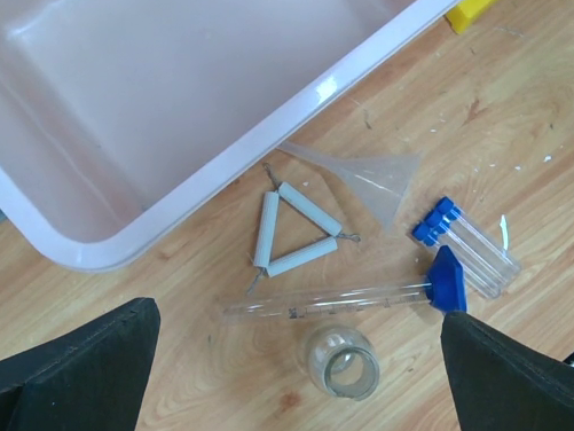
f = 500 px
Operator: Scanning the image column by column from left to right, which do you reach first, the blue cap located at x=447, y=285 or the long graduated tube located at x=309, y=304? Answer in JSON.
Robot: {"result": "the long graduated tube"}
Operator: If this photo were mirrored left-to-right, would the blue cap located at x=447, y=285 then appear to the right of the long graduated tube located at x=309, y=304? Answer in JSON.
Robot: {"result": "no"}
